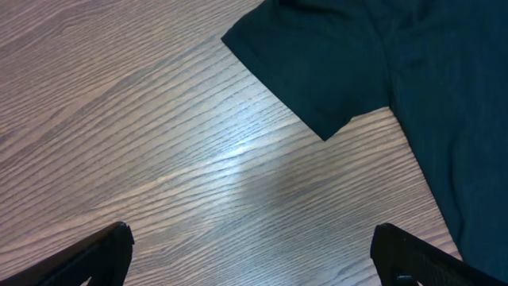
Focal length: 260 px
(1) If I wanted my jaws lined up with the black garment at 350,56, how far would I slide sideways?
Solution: Approximately 10.2 centimeters to the right.
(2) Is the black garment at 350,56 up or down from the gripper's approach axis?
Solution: Move the gripper up.
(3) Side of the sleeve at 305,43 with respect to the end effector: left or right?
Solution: The sleeve at 305,43? right.
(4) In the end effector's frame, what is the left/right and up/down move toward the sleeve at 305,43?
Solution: You'd move 5.6 centimeters to the right and 5.3 centimeters up.
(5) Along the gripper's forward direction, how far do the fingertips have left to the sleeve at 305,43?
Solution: About 21.8 centimeters along the axis.
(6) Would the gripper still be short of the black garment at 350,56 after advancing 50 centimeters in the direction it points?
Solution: no
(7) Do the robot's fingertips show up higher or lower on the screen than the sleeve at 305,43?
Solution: In the camera image, the robot's fingertips appear lower than the sleeve at 305,43.
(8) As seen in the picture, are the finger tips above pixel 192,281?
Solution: Yes.
